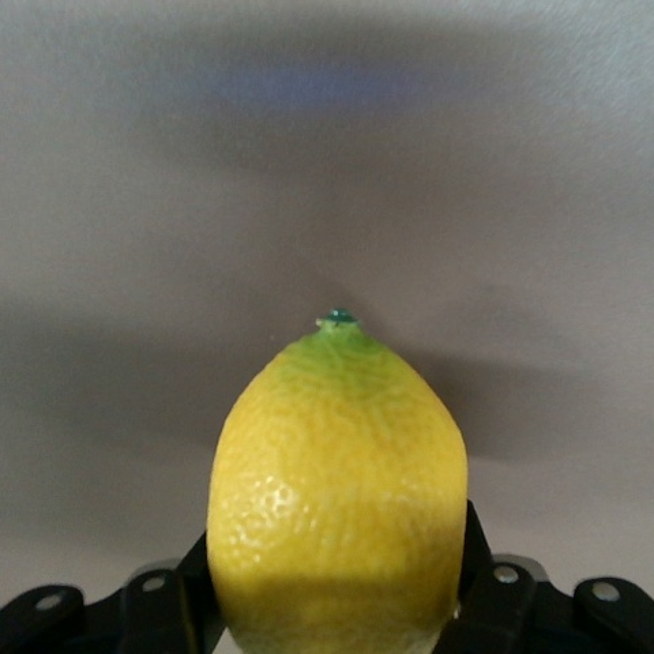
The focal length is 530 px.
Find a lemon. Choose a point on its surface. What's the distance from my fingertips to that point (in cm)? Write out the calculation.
Where the fingertips would meet: pixel (348, 521), depth ≈ 16.4 cm
Lemon: pixel (339, 500), depth ≈ 11.1 cm
Ahead = object depth - fingertip depth = 11.1 - 16.4 = -5.3 cm
Right of the fingertips ≈ 0.2 cm
Down from the fingertips ≈ -2.3 cm
Distance = √(ahead² + right² + down²) = √((-5.3)² + 0.2² + (-2.3)²) = 5.8 cm
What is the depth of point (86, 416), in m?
0.205
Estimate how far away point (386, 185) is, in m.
0.151
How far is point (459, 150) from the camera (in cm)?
14.4
